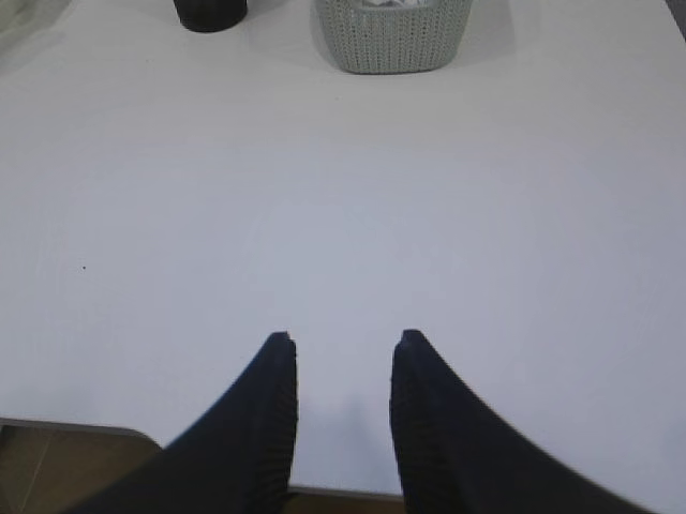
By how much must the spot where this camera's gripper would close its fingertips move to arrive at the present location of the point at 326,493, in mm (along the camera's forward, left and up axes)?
(183, 9, -122)

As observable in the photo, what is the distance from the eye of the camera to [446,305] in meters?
0.362

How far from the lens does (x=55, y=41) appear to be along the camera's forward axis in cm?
58.0

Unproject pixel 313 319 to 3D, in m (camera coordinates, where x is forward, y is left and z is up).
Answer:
(0.364, 0.022, -0.057)

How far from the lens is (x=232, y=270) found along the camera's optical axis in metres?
0.392

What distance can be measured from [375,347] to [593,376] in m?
0.135

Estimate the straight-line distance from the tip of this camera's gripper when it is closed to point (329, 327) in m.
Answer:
0.241

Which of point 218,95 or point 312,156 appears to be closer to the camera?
point 312,156

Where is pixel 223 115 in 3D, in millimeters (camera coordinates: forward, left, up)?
(492, 113, 114)

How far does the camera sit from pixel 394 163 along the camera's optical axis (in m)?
0.442

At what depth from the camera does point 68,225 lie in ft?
1.406

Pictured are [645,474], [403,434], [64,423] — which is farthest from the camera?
[64,423]

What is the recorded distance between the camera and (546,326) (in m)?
0.349

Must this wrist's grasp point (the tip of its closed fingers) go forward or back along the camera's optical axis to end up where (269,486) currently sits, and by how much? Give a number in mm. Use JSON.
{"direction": "back", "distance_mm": 37}

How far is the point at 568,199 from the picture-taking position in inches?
16.06

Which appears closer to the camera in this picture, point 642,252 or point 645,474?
point 645,474

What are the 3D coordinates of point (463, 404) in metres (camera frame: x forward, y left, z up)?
(0.085, -0.019, -0.027)

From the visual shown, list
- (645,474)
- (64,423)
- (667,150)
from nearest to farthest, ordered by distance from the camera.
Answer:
(645,474) < (64,423) < (667,150)

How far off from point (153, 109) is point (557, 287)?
1.276 feet

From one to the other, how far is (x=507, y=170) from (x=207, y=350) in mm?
270

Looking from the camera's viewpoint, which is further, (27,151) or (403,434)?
(27,151)

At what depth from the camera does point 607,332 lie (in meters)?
0.343

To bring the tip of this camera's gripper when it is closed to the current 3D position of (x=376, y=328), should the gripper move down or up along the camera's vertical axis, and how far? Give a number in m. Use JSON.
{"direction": "down", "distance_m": 0.037}

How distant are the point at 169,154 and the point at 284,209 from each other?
12.5 centimetres

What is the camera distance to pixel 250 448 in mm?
73

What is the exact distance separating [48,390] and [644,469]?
1.203 ft

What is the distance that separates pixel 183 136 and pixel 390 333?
10.52 inches
